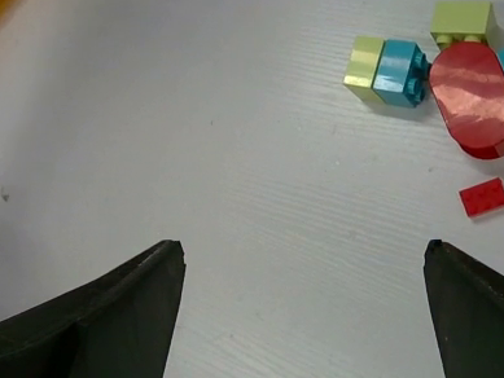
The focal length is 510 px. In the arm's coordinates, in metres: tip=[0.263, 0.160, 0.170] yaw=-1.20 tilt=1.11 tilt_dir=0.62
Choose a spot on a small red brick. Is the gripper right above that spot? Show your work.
Small red brick: pixel (482, 198)
Where the gripper would land: (436, 266)
Gap right in the image ~ 0.031 m
Gap up in the image ~ 0.037 m
Image right, in the arm's axes = (cos(yaw), sin(yaw)) = (cos(-1.20), sin(-1.20)) = (0.362, -0.932)
Image up, in the arm's axes = (-sin(yaw), cos(yaw)) = (0.932, 0.362)
Move = gap right * image right + gap up * image up = 0.031 * (0.362, -0.932) + 0.037 * (0.932, 0.362) = (0.046, -0.015) m
New position = tip + move = (0.263, 0.160) + (0.046, -0.015) = (0.309, 0.145) m
Length of the move = sqrt(0.046**2 + (-0.015)**2) = 0.048 m
Lined up (within 0.02 m)? 0.048 >= 0.02, so no
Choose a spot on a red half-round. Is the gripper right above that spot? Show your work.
Red half-round: pixel (477, 101)
Where the gripper would land: (436, 266)
Gap right in the image ~ 0.035 m
Gap up in the image ~ 0.086 m
Image right, in the arm's axes = (cos(yaw), sin(yaw)) = (cos(-1.20), sin(-1.20)) = (0.362, -0.932)
Image up, in the arm's axes = (-sin(yaw), cos(yaw)) = (0.932, 0.362)
Move = gap right * image right + gap up * image up = 0.035 * (0.362, -0.932) + 0.086 * (0.932, 0.362) = (0.093, -0.001) m
New position = tip + move = (0.263, 0.160) + (0.093, -0.001) = (0.356, 0.159) m
Length of the move = sqrt(0.093**2 + (-0.001)**2) = 0.093 m
Lined up (within 0.02 m)? 0.093 >= 0.02, so no
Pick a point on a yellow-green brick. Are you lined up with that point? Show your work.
Yellow-green brick: pixel (465, 20)
Where the gripper would land: (436, 266)
Gap right in the image ~ 0.031 m
Gap up in the image ~ 0.135 m
Image right, in the arm's axes = (cos(yaw), sin(yaw)) = (cos(-1.20), sin(-1.20)) = (0.362, -0.932)
Image up, in the arm's axes = (-sin(yaw), cos(yaw)) = (0.932, 0.362)
Move = gap right * image right + gap up * image up = 0.031 * (0.362, -0.932) + 0.135 * (0.932, 0.362) = (0.137, 0.020) m
New position = tip + move = (0.263, 0.160) + (0.137, 0.020) = (0.400, 0.180) m
Length of the move = sqrt(0.137**2 + 0.020**2) = 0.138 m
Lined up (within 0.02 m)? 0.138 >= 0.02, so no
